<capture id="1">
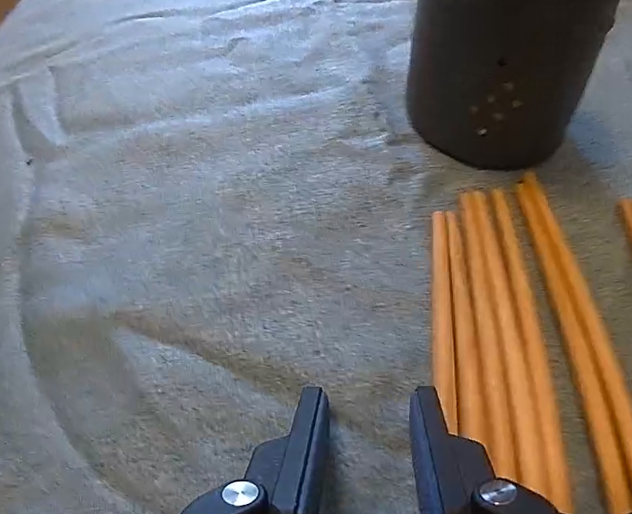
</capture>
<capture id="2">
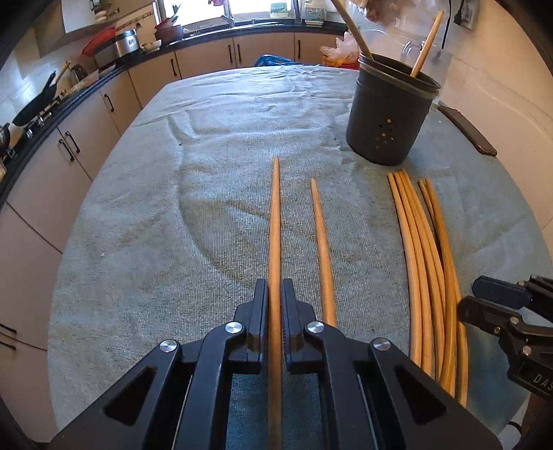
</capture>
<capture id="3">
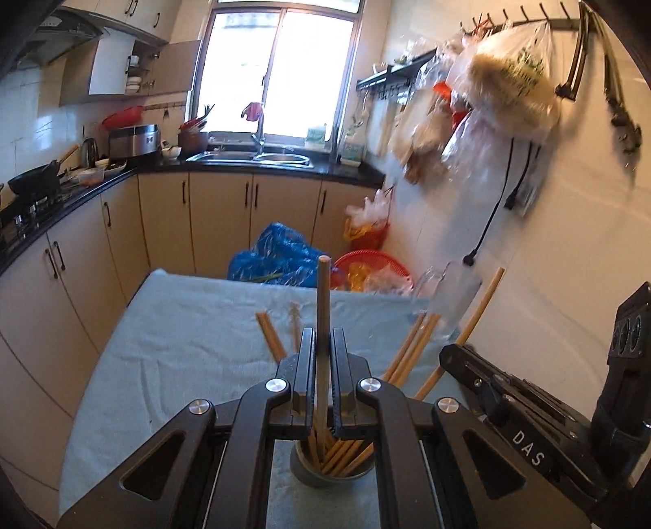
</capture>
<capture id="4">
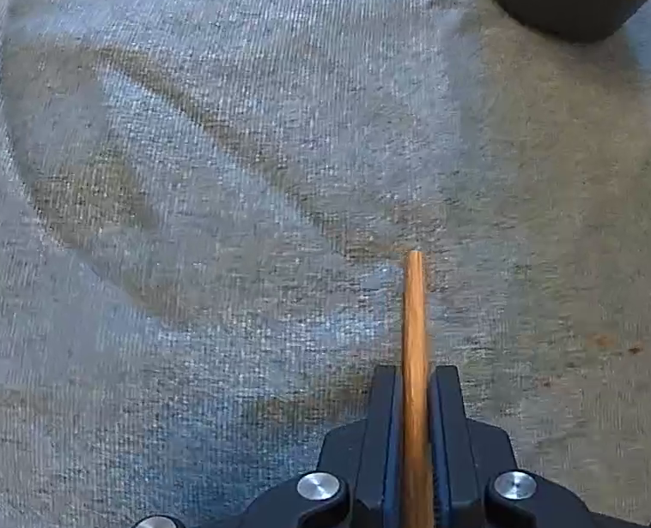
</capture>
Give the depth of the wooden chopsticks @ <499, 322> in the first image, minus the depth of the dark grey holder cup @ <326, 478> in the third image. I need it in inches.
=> -1.0 inches.
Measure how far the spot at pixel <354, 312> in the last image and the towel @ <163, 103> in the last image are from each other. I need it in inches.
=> 3.2 inches.
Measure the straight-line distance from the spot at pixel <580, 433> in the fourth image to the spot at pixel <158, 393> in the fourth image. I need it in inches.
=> 4.5 inches.
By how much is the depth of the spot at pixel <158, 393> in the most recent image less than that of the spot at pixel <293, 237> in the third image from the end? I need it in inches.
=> 1.0 inches.
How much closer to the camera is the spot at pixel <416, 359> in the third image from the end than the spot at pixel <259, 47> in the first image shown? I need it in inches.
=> 6.3 inches.
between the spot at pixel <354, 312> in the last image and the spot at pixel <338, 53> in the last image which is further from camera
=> The spot at pixel <338, 53> in the last image.
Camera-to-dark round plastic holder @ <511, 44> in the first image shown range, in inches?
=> 5.4 inches.
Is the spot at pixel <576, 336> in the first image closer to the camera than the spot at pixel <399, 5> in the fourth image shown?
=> Yes.
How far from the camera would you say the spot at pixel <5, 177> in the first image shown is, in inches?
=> 8.1 inches.
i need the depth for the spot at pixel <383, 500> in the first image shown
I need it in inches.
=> 4.6 inches.
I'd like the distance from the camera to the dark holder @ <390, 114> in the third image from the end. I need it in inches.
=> 5.7 inches.
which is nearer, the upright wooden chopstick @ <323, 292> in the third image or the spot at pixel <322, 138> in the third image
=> The upright wooden chopstick @ <323, 292> in the third image.
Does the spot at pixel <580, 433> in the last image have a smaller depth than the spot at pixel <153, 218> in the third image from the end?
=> Yes.
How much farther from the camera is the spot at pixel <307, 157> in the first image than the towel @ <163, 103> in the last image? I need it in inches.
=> 1.8 inches.
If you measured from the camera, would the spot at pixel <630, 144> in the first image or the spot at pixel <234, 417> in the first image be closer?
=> The spot at pixel <234, 417> in the first image.
